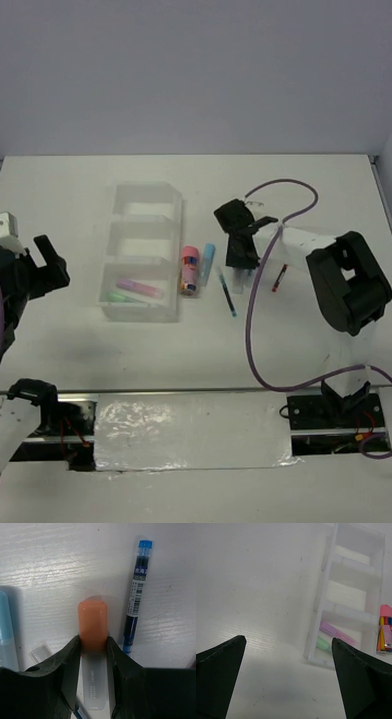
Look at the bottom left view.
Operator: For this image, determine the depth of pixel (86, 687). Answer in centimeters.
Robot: approx. 16.0 centimeters
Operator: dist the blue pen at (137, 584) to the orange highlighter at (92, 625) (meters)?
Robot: approx. 0.048 meters
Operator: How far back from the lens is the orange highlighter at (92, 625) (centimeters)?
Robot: approx. 12.9 centimeters
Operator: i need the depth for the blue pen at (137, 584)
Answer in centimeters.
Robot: approx. 12.5 centimeters
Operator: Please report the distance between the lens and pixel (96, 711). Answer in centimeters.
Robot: approx. 18.2 centimeters
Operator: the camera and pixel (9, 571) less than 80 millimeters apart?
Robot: no
